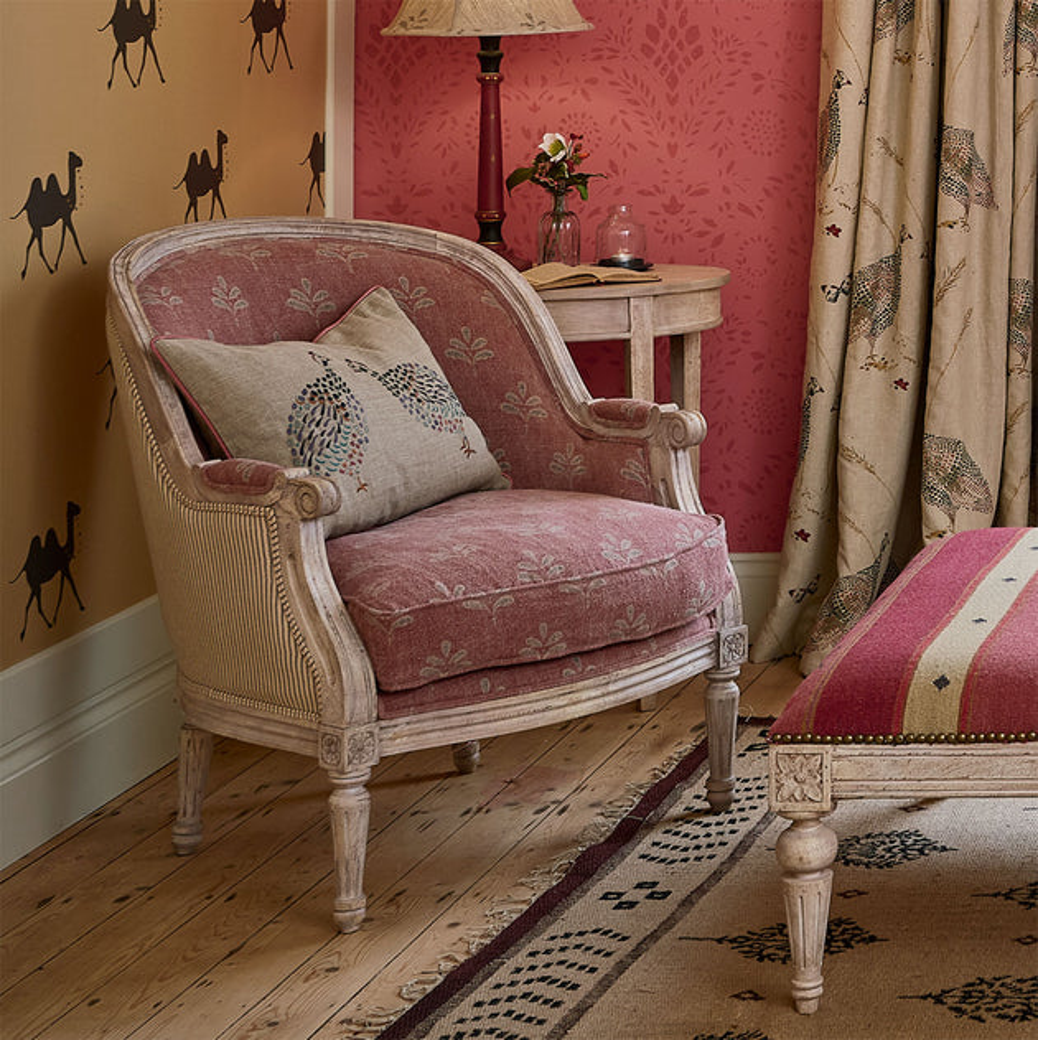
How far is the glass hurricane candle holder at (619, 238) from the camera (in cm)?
612.2
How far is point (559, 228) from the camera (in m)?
6.03
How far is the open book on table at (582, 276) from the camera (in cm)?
568.0
